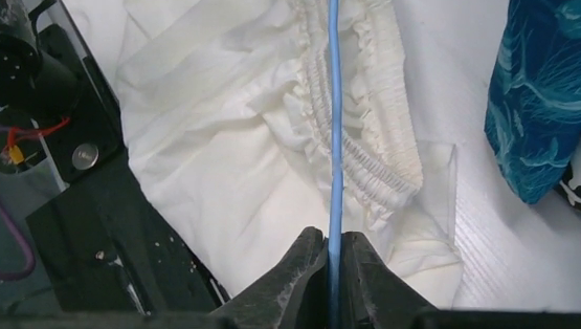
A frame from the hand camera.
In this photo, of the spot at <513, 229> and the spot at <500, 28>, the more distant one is the spot at <500, 28>.
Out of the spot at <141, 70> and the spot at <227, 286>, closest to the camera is the spot at <227, 286>.
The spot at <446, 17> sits 44 cm from the camera.
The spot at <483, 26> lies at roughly 42 cm from the camera.
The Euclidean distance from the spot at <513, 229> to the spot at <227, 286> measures 25 cm.
